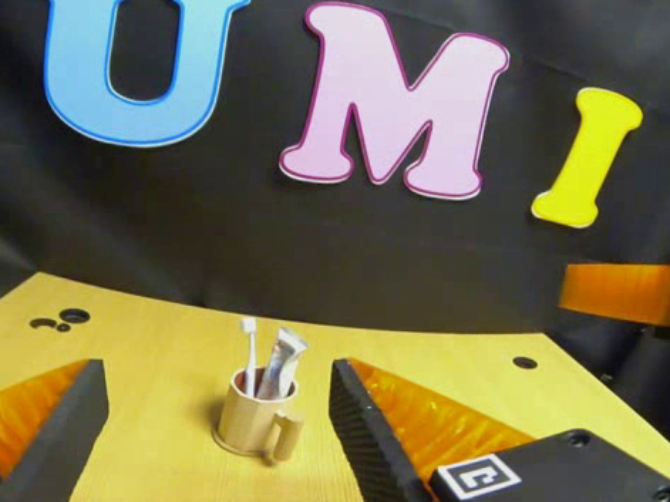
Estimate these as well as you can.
camera depth of the cup @ <255, 421> (millimetres): 480
straight-line distance point <39, 208> to point <185, 270> (millimetres): 293
farthest of point <84, 141> and point <534, 333>: point <534, 333>
point <39, 208> distance from lens (millimetres): 664
point <185, 270> depth estimate (millimetres): 781
sensor-to-point <370, 182> distance (millimetres): 747
point <397, 283> distance from viewpoint (millimetres): 860
